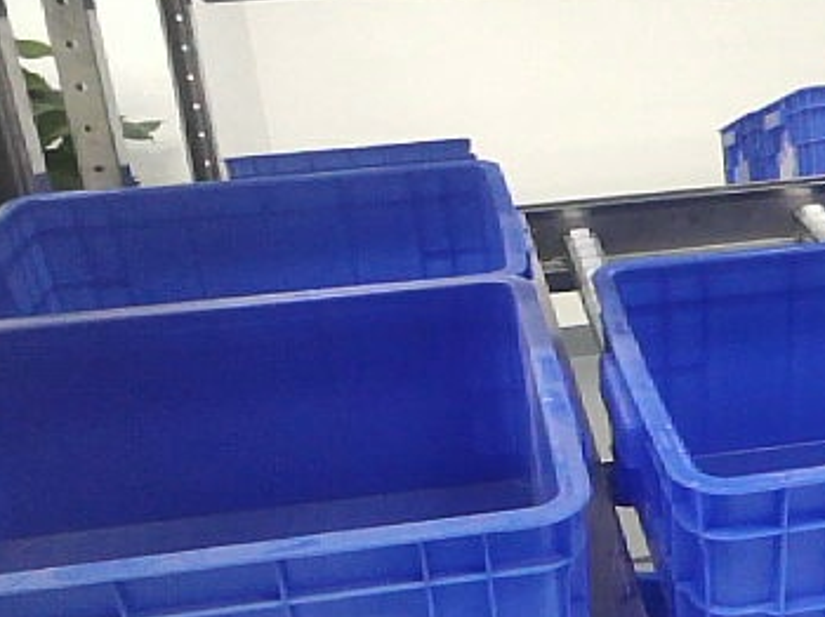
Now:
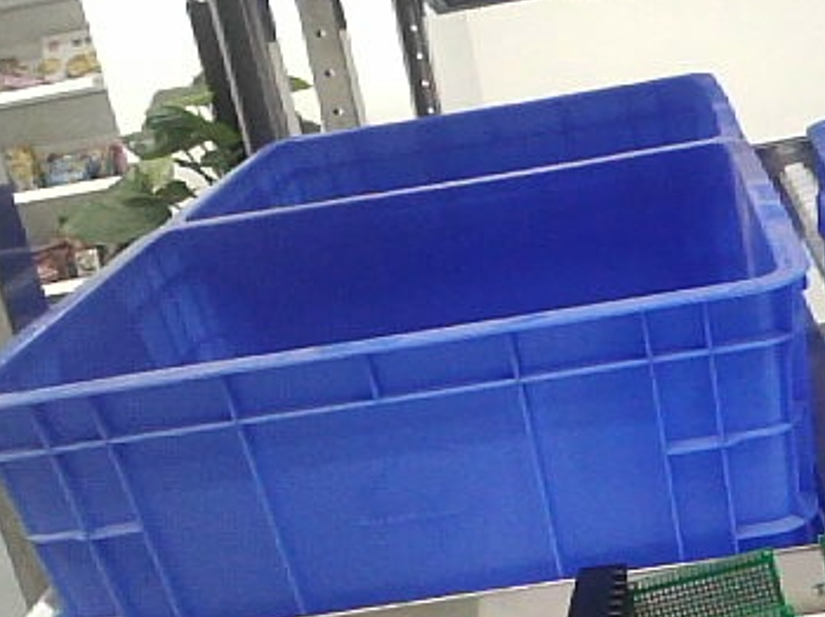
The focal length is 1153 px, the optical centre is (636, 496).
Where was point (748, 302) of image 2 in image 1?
[529, 533]
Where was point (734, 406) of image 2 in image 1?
out of view
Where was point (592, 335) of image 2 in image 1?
[366, 559]
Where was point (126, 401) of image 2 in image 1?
out of view
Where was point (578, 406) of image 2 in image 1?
out of view
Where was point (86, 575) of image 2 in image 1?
out of view
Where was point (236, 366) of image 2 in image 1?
out of view
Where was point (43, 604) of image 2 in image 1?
out of view
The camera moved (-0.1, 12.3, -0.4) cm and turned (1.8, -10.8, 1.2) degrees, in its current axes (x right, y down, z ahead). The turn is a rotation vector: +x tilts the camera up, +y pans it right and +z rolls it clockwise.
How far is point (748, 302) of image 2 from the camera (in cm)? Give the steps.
In image 1: (529, 533)
Lens distortion: small
Without the rotation = (529, 533) rotated by (-1.8, 10.8, -1.2) degrees = (748, 569)
Disparity in y = 569 - 302 = 267 px
Pixels from centre = 569 - 496 = 73 px
Depth = (focal length * move down - pixels from centre * move ahead) / disparity = (1153 * 12.3 - 73 * (-0.4)) / 267 = (14181.9 - (-29.2)) / 267 = 14211.1 / 267 = 53.2 cm
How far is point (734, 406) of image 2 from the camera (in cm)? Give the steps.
In image 1: out of view, so can't triangulate
Depth by eye ≈ 56.4 cm
